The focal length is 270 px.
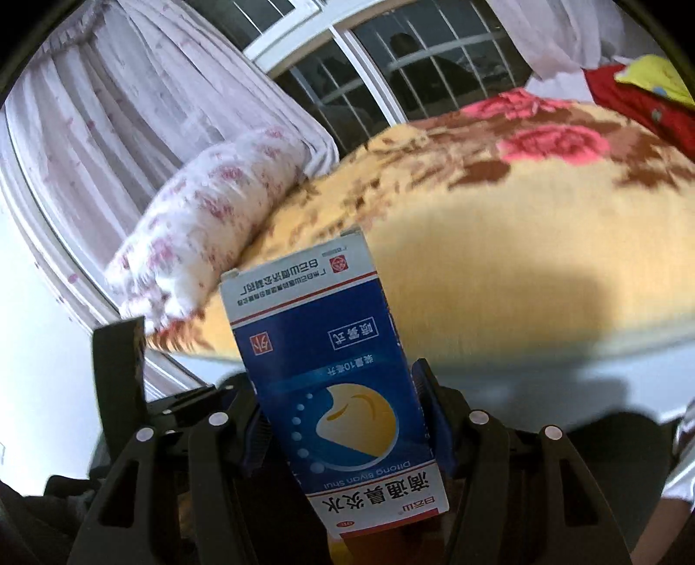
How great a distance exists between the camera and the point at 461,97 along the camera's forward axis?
600mm

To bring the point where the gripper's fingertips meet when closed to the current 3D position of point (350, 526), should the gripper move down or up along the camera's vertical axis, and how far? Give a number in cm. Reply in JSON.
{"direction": "down", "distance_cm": 5.5}

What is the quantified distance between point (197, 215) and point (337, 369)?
513 millimetres

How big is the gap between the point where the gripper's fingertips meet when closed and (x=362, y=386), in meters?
0.05

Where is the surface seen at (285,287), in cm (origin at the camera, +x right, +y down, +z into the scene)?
(-2.1, -0.4, 8.3)

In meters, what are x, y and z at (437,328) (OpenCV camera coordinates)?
(0.062, 0.019, 0.181)

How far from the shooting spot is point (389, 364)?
8.4cm

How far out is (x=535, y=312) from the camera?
0.14 m

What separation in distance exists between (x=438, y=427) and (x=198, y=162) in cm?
77.4

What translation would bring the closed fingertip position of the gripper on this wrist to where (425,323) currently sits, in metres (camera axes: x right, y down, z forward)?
(0.053, -0.020, 0.057)

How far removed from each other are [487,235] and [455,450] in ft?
0.58

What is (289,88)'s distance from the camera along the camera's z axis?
27.49 inches

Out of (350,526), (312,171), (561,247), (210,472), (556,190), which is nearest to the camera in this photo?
(210,472)

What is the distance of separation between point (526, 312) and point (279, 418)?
15.4 centimetres

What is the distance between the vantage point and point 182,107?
638 mm

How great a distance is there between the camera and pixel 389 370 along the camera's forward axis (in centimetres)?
8.4

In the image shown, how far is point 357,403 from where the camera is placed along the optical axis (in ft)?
0.27

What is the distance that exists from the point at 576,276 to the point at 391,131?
678 millimetres

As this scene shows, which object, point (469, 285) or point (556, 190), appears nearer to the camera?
point (469, 285)

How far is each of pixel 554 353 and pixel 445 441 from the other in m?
0.13

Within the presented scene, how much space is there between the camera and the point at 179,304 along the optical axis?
0.42 meters

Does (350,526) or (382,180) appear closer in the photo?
(350,526)

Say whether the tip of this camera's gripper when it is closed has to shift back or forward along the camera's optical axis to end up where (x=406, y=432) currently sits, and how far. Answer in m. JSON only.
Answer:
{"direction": "back", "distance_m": 0.047}

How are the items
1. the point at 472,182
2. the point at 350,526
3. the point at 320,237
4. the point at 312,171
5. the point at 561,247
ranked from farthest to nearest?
the point at 312,171, the point at 320,237, the point at 472,182, the point at 561,247, the point at 350,526

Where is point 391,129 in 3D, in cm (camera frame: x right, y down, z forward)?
(11.4, -47.8, 62.8)

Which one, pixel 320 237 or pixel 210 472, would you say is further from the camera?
pixel 320 237

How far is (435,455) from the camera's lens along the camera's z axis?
7.9 cm
